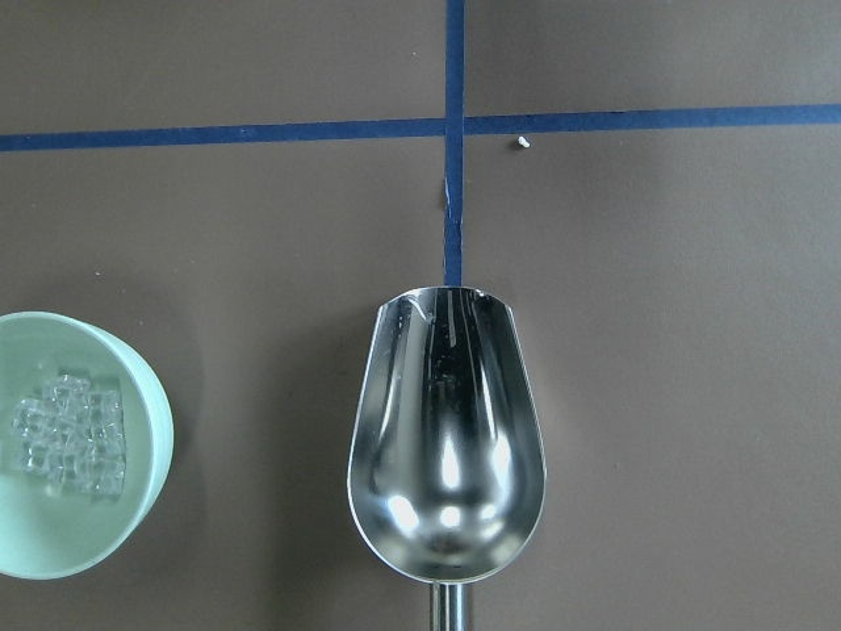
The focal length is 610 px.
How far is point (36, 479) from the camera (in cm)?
35.6
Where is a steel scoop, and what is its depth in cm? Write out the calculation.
Position in the image: (447, 446)
Edge pixels: (348, 458), (544, 458)
Size in pixels = 544 - 348 = 196 px
True size ≈ 9.9 cm
Distance = focal length * true size / size in pixels = 610 * 9.9 / 196 = 30.8 cm
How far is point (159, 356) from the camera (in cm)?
36.0
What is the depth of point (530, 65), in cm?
33.4
